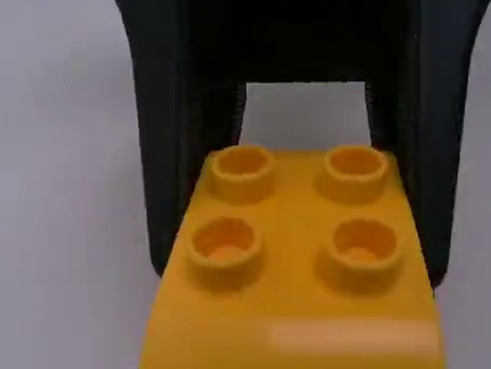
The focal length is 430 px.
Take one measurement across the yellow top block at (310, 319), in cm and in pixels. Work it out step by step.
True span ≈ 3.3 cm
Opposite edges: (151, 319), (438, 319)
Span in the image = 438 - 151 = 287 px
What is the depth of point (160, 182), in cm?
6.5
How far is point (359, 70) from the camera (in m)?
0.12
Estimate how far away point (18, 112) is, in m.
0.18
